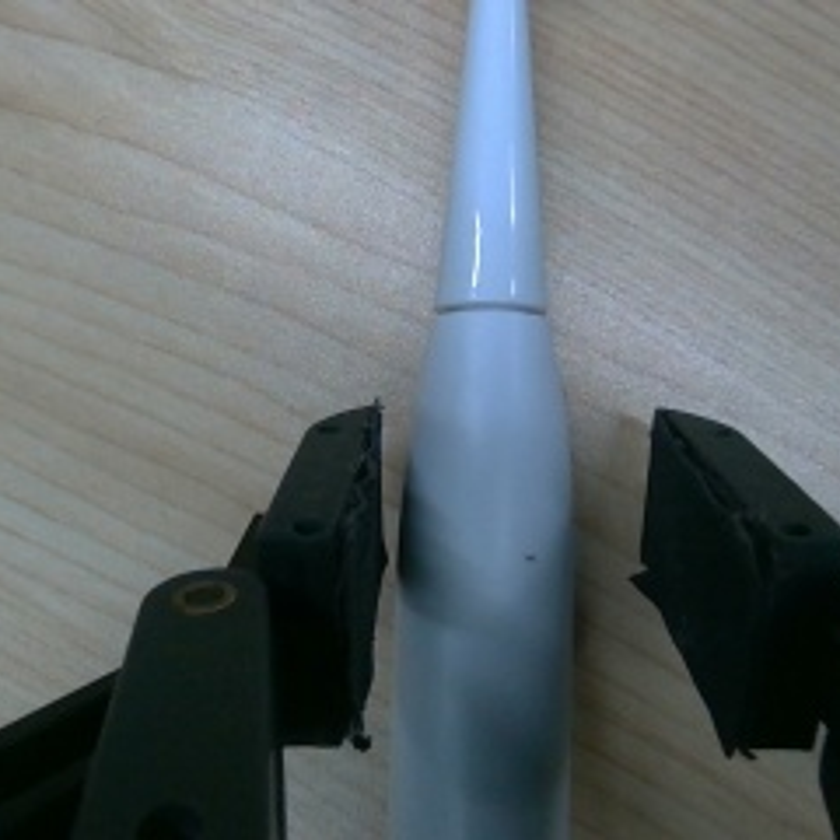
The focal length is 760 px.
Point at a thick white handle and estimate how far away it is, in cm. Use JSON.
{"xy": [484, 579], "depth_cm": 8.3}
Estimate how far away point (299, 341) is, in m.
0.122
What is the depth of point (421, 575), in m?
0.086
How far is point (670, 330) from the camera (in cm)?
11.6
